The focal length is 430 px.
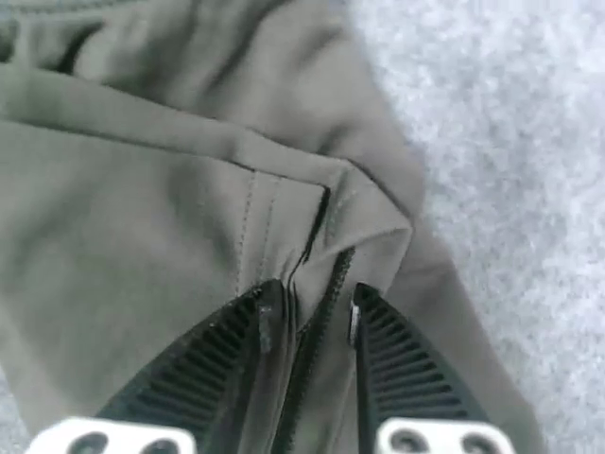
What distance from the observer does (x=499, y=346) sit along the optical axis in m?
0.147

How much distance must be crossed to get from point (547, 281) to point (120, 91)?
0.147 meters

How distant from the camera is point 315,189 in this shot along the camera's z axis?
0.408 ft

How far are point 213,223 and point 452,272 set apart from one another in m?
0.076

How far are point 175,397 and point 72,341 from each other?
0.197 feet

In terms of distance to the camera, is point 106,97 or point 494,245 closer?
point 106,97

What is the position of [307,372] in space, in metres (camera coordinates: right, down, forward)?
(-0.001, 0.045, 0.132)

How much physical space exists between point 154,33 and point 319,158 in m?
0.054

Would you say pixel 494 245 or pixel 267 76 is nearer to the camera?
pixel 267 76

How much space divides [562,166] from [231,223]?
10.8cm

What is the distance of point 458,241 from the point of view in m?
0.138

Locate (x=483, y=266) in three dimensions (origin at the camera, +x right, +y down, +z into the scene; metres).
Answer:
(0.057, 0.013, 0.141)

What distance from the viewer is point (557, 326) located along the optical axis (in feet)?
0.492

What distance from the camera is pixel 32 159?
116mm

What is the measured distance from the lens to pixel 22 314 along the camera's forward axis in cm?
12.2

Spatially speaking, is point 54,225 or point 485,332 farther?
point 485,332

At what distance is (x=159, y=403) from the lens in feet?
0.269

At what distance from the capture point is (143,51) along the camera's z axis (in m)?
0.114

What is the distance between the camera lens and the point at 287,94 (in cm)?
12.0

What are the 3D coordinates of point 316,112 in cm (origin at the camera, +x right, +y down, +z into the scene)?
(0.1, -3.3, 12.1)
